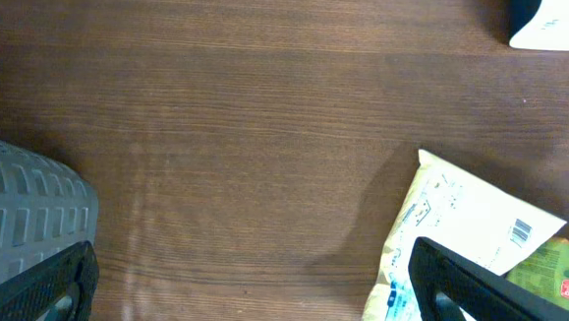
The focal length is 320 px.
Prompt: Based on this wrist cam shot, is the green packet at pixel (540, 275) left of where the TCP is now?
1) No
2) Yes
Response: 1) No

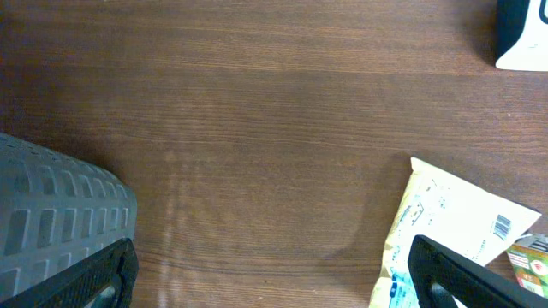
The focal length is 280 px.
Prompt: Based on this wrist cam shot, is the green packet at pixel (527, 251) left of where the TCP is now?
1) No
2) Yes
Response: 1) No

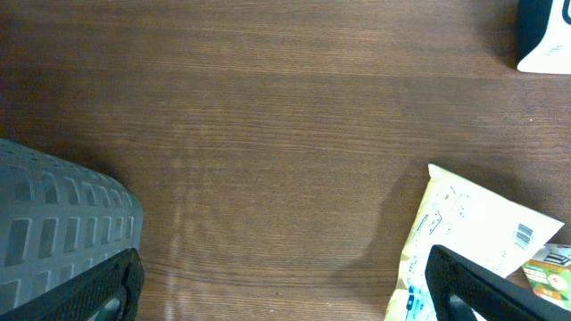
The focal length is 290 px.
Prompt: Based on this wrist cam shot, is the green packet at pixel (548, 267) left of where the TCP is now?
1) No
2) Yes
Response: 1) No

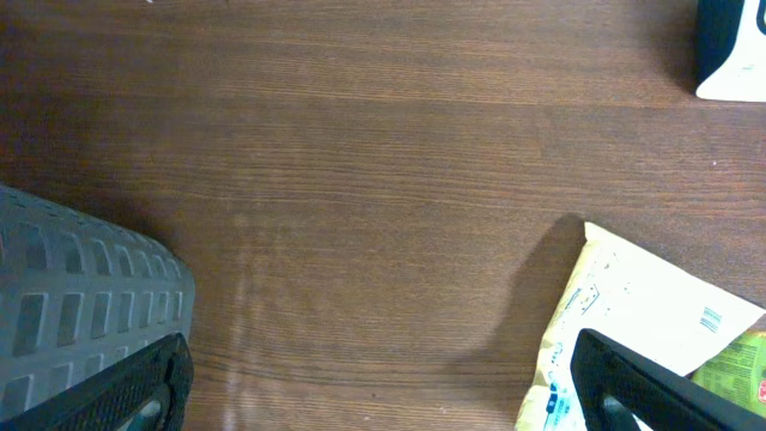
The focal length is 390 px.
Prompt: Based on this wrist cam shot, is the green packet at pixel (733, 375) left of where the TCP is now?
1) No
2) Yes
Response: 1) No

